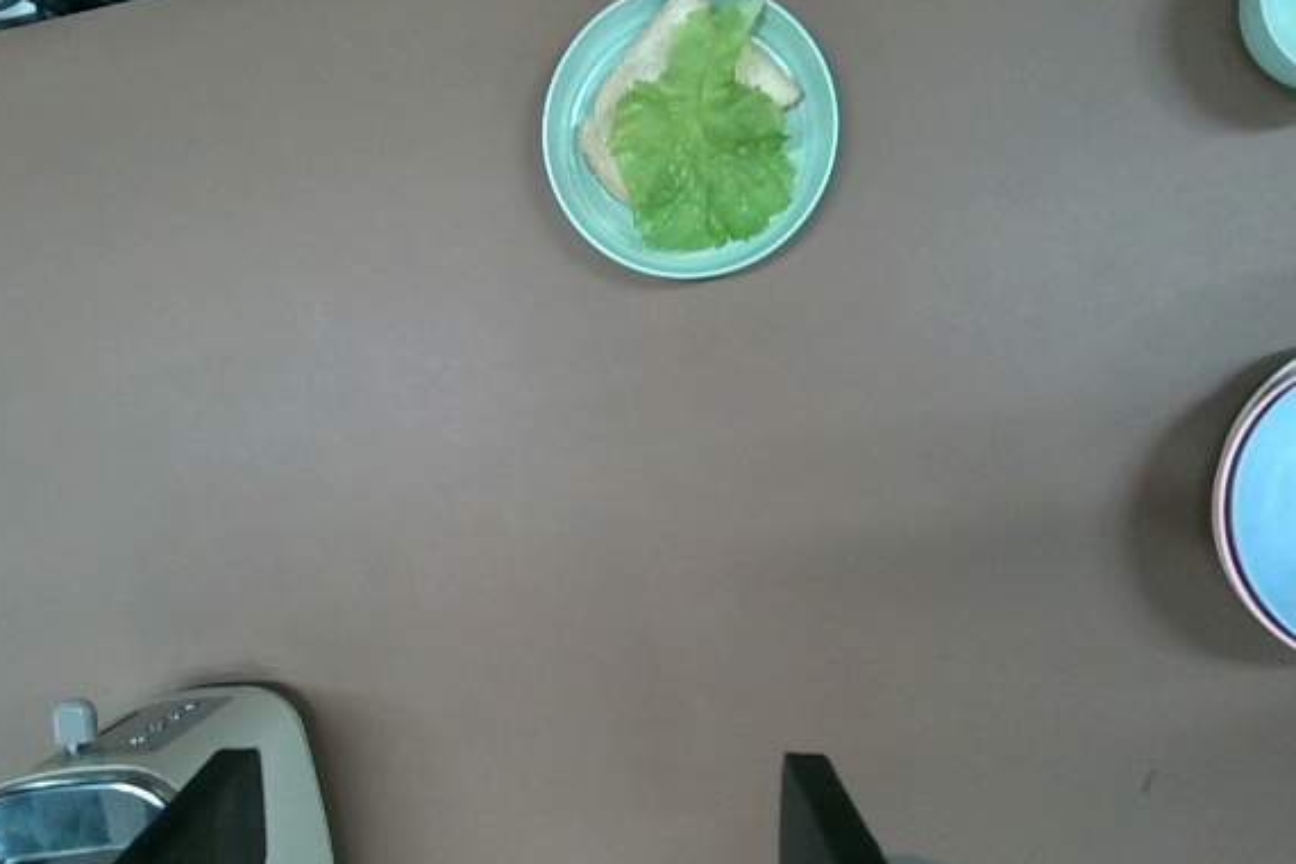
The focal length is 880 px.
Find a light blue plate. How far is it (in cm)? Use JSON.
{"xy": [1263, 466], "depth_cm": 56.9}
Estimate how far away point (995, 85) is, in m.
0.591
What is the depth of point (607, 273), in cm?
62.6
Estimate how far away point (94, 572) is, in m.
0.682
